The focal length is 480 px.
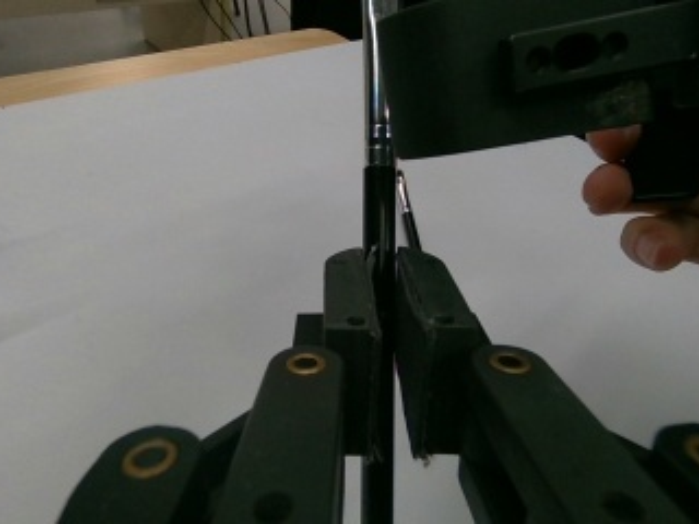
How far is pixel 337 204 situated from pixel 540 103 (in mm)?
245

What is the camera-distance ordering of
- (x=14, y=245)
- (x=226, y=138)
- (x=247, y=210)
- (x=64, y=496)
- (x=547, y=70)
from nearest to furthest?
(x=547, y=70), (x=64, y=496), (x=14, y=245), (x=247, y=210), (x=226, y=138)

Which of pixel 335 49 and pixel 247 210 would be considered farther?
pixel 335 49

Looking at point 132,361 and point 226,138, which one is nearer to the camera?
point 132,361

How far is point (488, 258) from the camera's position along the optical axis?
0.30 metres

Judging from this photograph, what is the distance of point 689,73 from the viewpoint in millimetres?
68

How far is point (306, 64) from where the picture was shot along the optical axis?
0.47m

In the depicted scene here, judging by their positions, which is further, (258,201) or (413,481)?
(258,201)

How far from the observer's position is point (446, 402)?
3.15 inches

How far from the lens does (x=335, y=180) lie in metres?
0.33

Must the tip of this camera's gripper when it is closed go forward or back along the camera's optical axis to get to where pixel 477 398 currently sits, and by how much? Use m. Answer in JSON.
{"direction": "back", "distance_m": 0.044}

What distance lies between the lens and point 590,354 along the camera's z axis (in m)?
0.25

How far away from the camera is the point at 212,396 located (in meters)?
0.20

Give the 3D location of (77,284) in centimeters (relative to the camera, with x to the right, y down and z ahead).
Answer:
(-13.7, 1.2, 23.3)

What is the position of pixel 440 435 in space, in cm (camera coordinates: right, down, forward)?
(1.6, 3.0, 8.2)

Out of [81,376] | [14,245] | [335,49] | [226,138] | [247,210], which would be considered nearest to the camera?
[81,376]

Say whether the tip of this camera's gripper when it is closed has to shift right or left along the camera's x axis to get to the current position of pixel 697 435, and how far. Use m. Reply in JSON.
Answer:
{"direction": "right", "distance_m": 0.038}

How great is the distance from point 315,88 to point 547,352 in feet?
1.01

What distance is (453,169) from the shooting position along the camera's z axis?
1.207ft

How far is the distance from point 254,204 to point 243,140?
0.08 m

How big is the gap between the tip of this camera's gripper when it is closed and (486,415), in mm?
51

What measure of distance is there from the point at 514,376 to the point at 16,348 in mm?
219

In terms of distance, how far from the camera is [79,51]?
5.685 feet

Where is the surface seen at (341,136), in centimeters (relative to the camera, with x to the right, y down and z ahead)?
(-0.6, -10.0, 37.9)

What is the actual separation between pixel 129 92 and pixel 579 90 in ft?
1.28

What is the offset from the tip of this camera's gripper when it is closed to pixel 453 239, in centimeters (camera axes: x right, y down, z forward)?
(6.1, -2.2, 19.3)

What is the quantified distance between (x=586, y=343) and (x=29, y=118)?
0.39 meters
